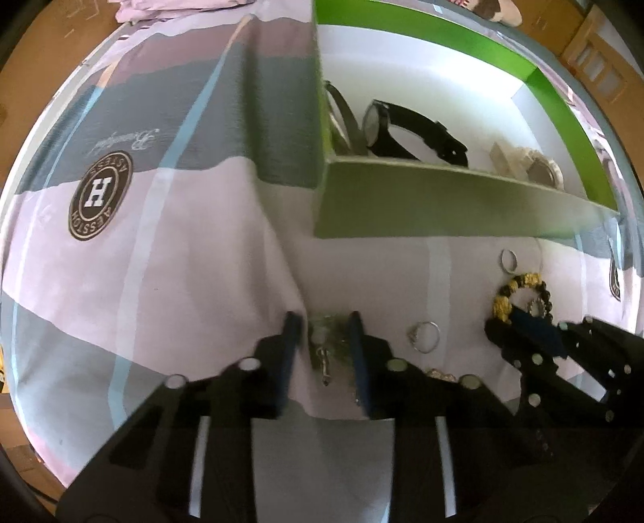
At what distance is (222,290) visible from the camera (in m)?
0.124

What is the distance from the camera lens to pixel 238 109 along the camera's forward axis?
0.150 metres

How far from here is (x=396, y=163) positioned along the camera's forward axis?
7.2cm

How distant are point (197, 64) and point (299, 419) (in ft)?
1.056

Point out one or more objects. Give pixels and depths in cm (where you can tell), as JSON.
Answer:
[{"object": "cream watch", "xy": [535, 169]}, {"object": "black watch", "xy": [402, 128], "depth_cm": 16.6}, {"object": "pale green bead bracelet", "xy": [328, 338]}, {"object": "green box", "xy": [442, 200], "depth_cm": 9.6}]

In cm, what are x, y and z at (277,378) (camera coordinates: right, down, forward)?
(-1.5, 4.1, 7.4)

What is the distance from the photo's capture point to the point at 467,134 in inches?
6.81

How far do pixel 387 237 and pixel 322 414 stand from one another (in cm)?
10.6

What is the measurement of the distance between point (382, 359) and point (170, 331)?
0.370 ft

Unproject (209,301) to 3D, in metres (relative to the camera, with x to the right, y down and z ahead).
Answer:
(-0.060, 0.025, 0.122)

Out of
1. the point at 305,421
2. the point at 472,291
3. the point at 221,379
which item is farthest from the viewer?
the point at 472,291

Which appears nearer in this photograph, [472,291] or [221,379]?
[221,379]

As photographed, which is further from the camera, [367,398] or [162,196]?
[162,196]

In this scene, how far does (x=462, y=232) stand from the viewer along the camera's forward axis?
0.447 feet

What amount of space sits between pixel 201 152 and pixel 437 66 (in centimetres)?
25.2

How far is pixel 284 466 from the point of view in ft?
0.330

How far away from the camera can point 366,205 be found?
0.100m

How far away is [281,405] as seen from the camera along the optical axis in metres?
0.068
